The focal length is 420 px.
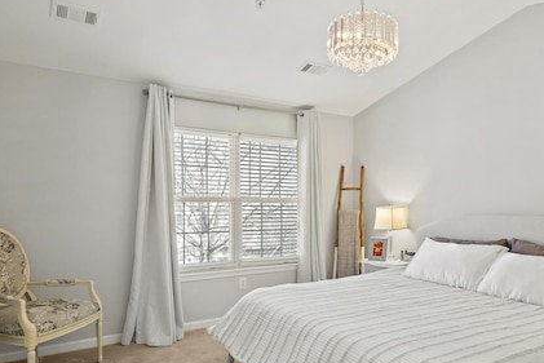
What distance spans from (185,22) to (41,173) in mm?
1729

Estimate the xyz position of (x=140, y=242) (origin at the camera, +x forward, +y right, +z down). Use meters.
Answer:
(3.88, -1.17, 0.55)

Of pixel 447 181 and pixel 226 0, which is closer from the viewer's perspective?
pixel 226 0

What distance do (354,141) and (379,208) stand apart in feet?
3.72

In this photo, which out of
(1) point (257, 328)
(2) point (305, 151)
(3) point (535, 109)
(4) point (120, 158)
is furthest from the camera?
(2) point (305, 151)

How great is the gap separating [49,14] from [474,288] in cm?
362

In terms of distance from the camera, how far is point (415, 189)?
442 cm

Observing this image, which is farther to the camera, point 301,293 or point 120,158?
point 120,158

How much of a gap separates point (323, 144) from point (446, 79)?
5.19ft

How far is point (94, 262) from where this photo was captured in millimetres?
3842

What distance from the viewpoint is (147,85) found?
13.5 ft

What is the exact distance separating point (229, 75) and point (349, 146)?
6.30 feet

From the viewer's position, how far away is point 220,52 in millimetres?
3706

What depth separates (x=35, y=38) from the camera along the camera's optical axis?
3338mm

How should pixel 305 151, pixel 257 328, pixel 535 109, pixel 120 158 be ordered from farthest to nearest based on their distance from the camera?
pixel 305 151 > pixel 120 158 > pixel 535 109 > pixel 257 328

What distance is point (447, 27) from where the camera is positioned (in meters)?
3.64

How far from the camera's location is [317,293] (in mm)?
2886

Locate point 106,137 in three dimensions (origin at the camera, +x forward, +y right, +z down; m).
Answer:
(3.94, -1.47, -0.39)

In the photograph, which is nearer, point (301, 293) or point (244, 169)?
point (301, 293)

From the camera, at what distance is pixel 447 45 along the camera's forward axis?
393 cm

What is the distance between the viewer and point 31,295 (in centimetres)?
345

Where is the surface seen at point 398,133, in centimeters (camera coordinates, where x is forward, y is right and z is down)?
(464, 143, -53)

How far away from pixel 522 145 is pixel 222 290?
318cm
